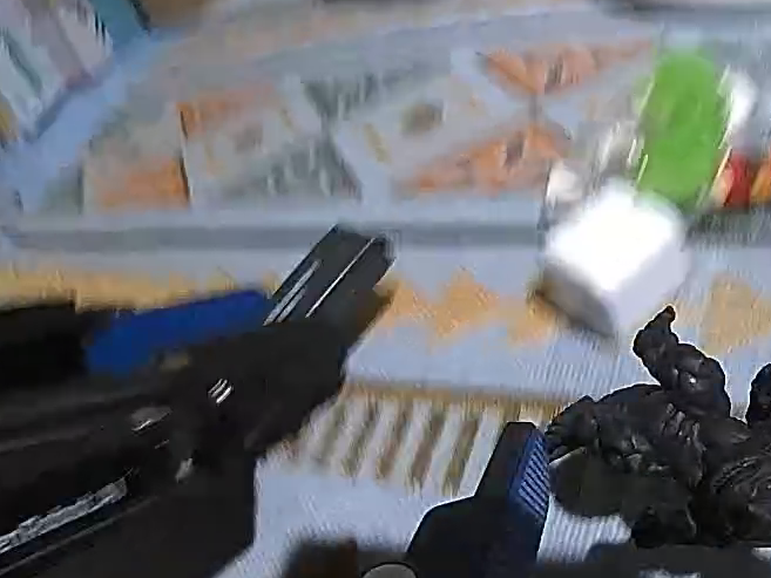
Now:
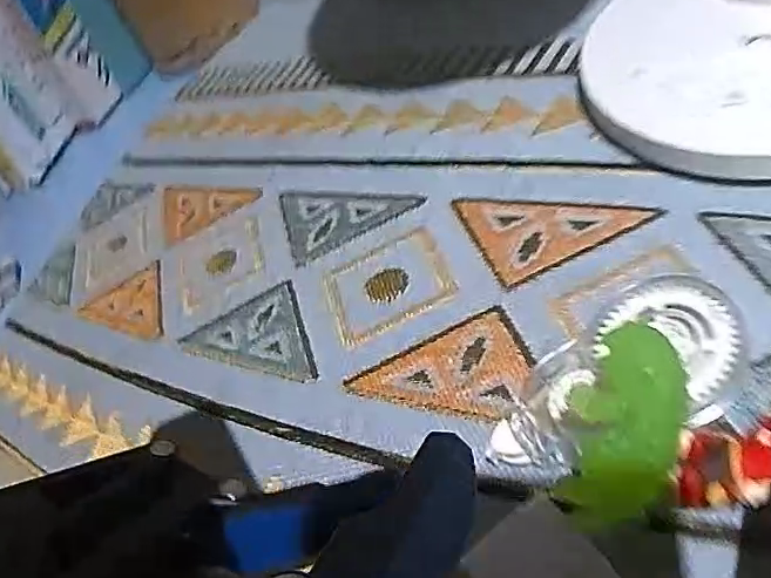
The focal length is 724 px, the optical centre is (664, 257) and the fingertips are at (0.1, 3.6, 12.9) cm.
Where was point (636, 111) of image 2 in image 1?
out of view
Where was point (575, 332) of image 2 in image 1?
[608, 116]
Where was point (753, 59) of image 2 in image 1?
out of view
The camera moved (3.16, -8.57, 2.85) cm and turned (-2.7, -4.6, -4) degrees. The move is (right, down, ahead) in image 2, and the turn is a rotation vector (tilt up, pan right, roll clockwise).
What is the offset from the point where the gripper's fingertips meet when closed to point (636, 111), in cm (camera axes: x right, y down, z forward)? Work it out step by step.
In image 1: out of view, so can't triangulate
Depth by eye ~ 26.7 cm
Right of the camera = (x - centre x) * depth / focal length = (636 - 664) * 26.7 / 724 = -1.0 cm
Down from the camera = (y - centre y) * depth / focal length = (111 - 257) * 26.7 / 724 = -5.4 cm
From the fingertips = (right, down, depth) - fingertips = (-1.0, -5.4, 26.7) - (0.1, 3.6, 12.9) = (-1.1, -9.0, 13.8) cm
Between the fingers? no
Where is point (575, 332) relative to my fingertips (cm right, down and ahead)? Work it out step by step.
In image 1: (608, 116)
Lens distortion: small
Corrected for the turn = (608, 116) rotated by (2.7, 4.6, 4) degrees = (677, 79)
Parallax in y = 79 - 332 = -253 px
Pixels from centre = 79 - 257 = -178 px
Depth = (focal length * move down - pixels from centre * move ahead) / parallax = (724 * (-8.57) - (-178) * 2.85) / (-253) = (-6204.68 - (-507.3)) / (-253) = -5697.38 / (-253) = 22.5 cm
Right of the camera = (x - centre x) * depth / focal length = (575 - 664) * 22.5 / 724 = -2.8 cm
Down from the camera = (y - centre y) * depth / focal length = (332 - 257) * 22.5 / 724 = 2.3 cm
From the fingertips = (right, down, depth) - fingertips = (-2.8, 2.3, 22.5) - (0.1, 3.6, 12.9) = (-2.9, -1.3, 9.6) cm
Between the fingers? no
